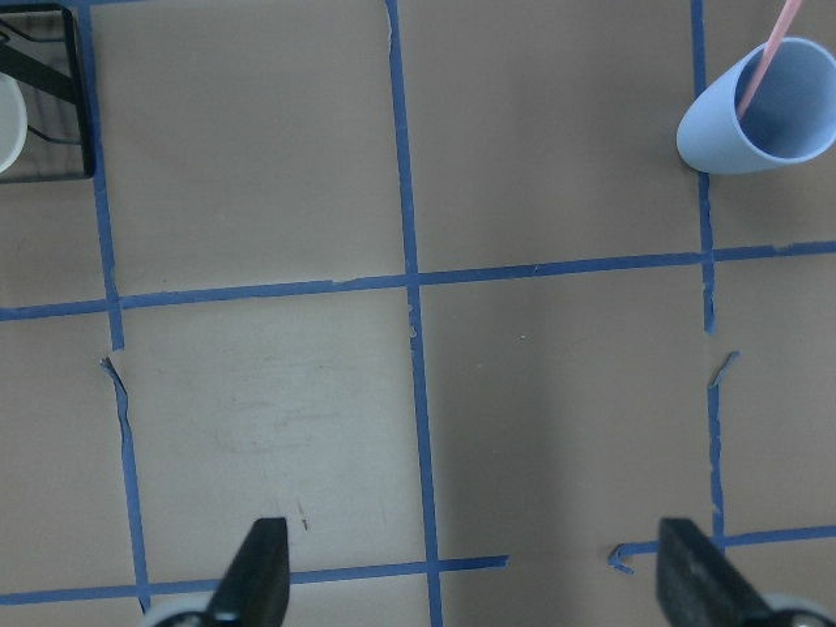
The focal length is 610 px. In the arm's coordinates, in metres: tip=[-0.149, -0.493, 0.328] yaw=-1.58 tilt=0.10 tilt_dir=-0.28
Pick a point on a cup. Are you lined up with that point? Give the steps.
Cup: at (13, 107)
Going straight down, the gripper lands at: (429, 380)
Gap right in the picture ≈ -0.280 m
Gap up in the picture ≈ 0.200 m
Picture right, in the arm's axes = (cos(yaw), sin(yaw)) = (cos(-1.58), sin(-1.58)) = (-0.009, -1.000)
Picture up, in the arm's axes = (-sin(yaw), cos(yaw)) = (1.000, -0.009)
Move = gap right · picture right + gap up · picture up = -0.280 · (-0.009, -1.000) + 0.200 · (1.000, -0.009) = (0.203, 0.278) m
New position = tip + move = (-0.149, -0.493) + (0.203, 0.278) = (0.054, -0.215) m
Length of the move = √(0.203² + 0.278²) = 0.344 m
Lined up (within 0.02 m)? 0.344 ≥ 0.02, so no
